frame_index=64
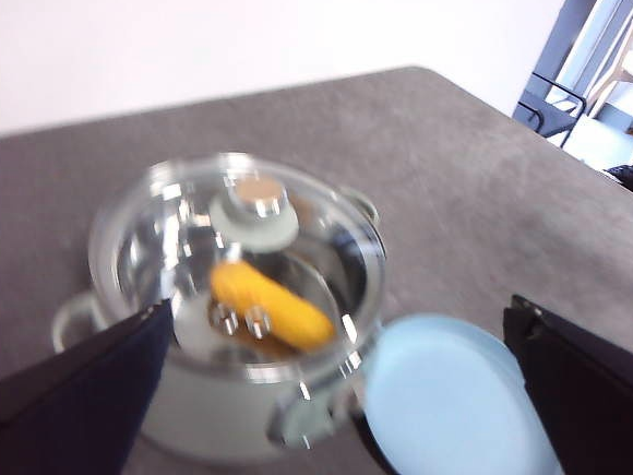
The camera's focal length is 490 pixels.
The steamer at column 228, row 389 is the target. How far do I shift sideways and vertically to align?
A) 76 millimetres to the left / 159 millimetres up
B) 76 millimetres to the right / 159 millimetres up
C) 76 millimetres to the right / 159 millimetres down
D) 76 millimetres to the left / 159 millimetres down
D)
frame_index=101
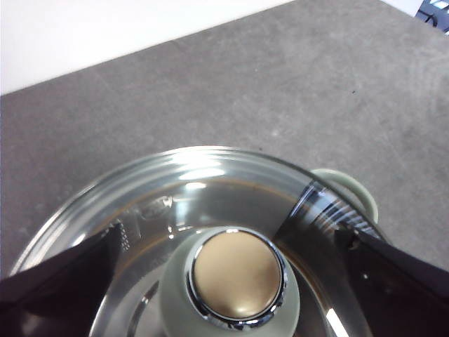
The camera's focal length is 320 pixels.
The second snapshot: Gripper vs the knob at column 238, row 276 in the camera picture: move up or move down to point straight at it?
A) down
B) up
A)
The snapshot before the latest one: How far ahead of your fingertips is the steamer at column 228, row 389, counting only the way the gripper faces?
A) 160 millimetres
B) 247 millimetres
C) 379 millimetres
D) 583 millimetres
A)
